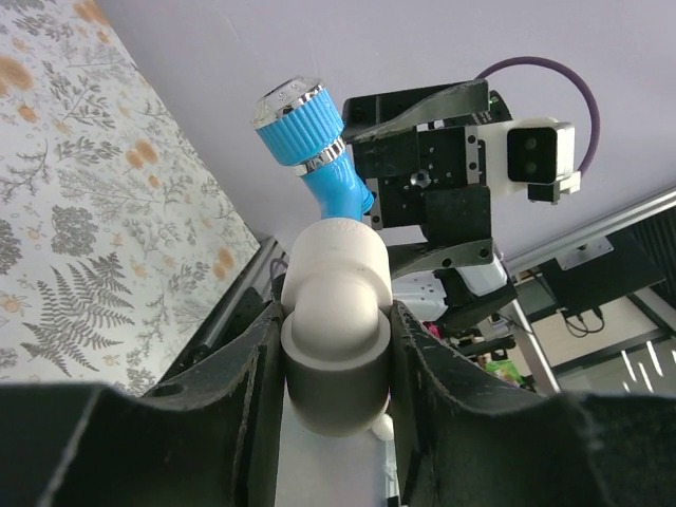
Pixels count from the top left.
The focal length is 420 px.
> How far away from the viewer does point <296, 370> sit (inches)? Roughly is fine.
5 inches
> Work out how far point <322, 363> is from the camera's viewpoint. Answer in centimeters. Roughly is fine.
12 centimeters
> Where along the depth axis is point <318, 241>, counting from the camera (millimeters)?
139 millimeters
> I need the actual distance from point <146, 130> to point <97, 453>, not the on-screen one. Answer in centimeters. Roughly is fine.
71 centimeters
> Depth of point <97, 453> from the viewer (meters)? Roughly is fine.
0.03 meters
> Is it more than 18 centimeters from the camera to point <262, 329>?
no
